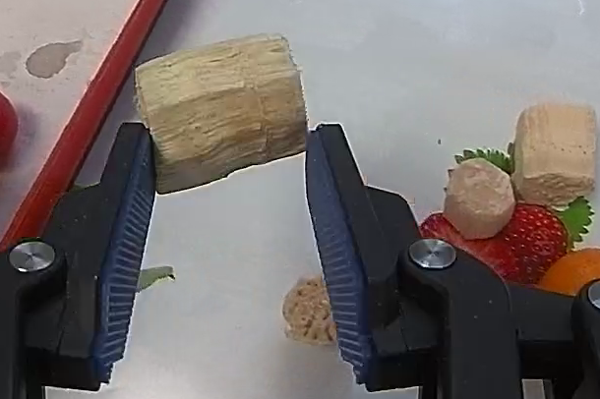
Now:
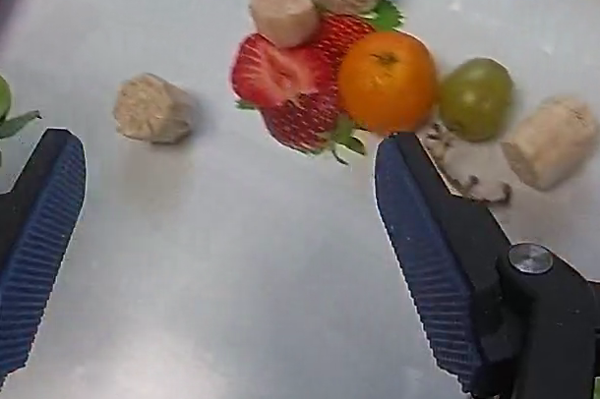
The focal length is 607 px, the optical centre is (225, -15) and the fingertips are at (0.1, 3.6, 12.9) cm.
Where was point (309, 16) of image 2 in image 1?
[508, 212]
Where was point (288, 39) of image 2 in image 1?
[481, 232]
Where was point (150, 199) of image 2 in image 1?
[306, 395]
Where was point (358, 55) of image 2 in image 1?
[561, 271]
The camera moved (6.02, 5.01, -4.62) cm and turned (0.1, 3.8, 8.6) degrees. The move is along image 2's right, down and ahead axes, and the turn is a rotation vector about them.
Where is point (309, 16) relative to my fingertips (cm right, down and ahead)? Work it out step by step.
Match in image 1: (508, 212)
Lens distortion: too large to triangulate
Depth ≈ 22.7 cm
Right of the camera = (x - centre x) · depth / focal length = (309 - 225) · 22.7 / 607 = 3.1 cm
Down from the camera = (y - centre y) · depth / focal length = (16 - (-15)) · 22.7 / 607 = 1.2 cm
Offset = (right, down, depth) - fingertips = (3.1, 1.2, 22.7) - (0.1, 3.6, 12.9) = (3.0, -2.4, 9.8) cm
Would closing now pinch that exact spot? no
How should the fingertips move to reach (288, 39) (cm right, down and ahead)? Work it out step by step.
Match in image 1: (481, 232)
Lens distortion: too large to triangulate
Depth ≈ 23.1 cm
Right of the camera = (x - centre x) · depth / focal length = (288 - 225) · 23.1 / 607 = 2.4 cm
Down from the camera = (y - centre y) · depth / focal length = (39 - (-15)) · 23.1 / 607 = 2.1 cm
Offset = (right, down, depth) - fingertips = (2.4, 2.1, 23.1) - (0.1, 3.6, 12.9) = (2.3, -1.5, 10.2) cm
Would closing now pinch that exact spot? no
